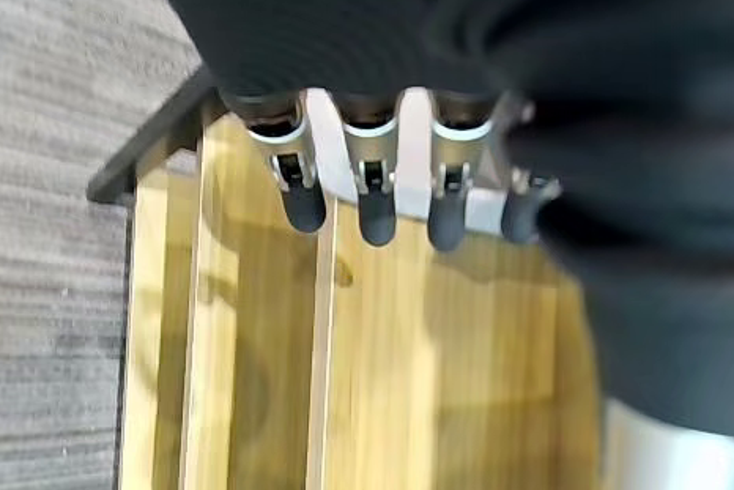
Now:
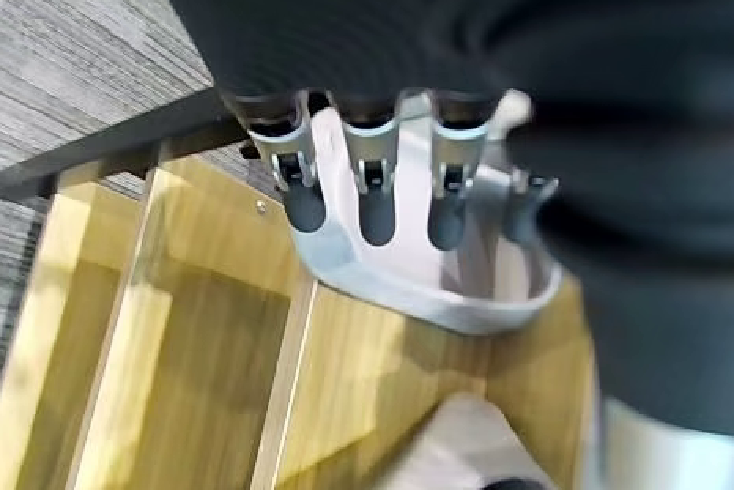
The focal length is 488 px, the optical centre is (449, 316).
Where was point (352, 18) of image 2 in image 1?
on the gripper
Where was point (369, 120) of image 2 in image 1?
on the gripper
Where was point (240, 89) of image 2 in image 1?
on the gripper
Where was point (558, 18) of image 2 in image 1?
on the gripper
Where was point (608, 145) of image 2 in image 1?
on the gripper
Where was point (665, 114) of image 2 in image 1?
on the gripper
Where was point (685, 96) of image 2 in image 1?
on the gripper
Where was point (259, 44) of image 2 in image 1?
on the gripper
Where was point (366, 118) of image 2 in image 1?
on the gripper
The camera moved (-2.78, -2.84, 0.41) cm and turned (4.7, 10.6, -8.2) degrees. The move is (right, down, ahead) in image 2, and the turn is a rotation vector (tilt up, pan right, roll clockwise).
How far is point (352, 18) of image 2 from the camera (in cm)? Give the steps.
In image 1: it moves with the camera, so can't triangulate
Depth ≈ 5.5 cm
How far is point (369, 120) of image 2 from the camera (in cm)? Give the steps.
In image 1: it moves with the camera, so can't triangulate
Depth ≈ 12.5 cm
